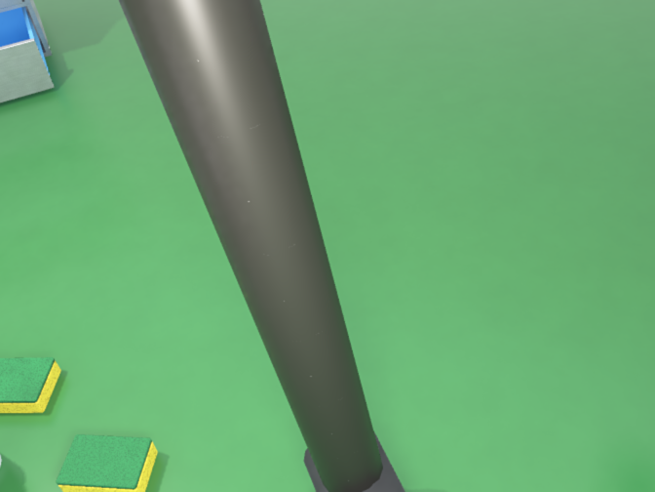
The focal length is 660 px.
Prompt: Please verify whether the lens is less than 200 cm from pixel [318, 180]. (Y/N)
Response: Y

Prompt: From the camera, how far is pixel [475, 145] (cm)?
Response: The camera is 120.0 cm from pixel [475, 145].

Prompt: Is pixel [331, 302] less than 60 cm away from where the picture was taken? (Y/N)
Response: Y

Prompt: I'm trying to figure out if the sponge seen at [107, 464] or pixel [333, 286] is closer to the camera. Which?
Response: Closer: pixel [333, 286]

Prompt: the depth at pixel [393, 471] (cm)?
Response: Its depth is about 63.9 cm.

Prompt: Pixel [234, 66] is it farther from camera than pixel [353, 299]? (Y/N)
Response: N

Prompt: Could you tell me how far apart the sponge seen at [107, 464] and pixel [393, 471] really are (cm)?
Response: Just about 34.5 cm.

